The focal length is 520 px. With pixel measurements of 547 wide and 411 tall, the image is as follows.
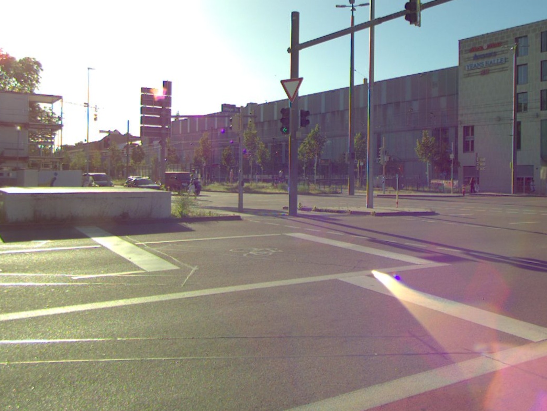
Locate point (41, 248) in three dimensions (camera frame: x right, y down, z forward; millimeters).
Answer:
(-3911, 684, 8681)

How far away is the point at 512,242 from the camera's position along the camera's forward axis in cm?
1061

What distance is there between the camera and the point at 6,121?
4438 centimetres

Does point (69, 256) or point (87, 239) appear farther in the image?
point (87, 239)

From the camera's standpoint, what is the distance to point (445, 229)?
12.6m

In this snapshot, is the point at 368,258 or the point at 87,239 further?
the point at 87,239

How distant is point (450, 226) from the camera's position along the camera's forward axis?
1322 cm

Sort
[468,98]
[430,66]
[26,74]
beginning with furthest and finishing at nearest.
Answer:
[430,66], [468,98], [26,74]

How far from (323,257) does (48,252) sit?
4.47m

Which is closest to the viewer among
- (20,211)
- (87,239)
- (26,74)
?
(87,239)

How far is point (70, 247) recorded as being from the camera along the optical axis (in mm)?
8836

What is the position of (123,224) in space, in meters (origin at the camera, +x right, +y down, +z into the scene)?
(-3.49, 0.40, 11.97)

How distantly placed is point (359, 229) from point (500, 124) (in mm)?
64013

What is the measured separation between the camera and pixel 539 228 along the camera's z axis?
43.9 feet

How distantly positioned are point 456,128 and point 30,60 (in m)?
58.8

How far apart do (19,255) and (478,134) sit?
2814 inches

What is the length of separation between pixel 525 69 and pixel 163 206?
212 ft

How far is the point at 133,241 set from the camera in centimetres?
962

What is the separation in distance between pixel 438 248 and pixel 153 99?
86.5 ft

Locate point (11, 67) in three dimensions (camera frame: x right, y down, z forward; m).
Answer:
(-32.35, -16.33, 62.17)

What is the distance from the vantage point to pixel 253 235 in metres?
10.6

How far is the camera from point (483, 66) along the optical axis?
6966 centimetres

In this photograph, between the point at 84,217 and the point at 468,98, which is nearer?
the point at 84,217
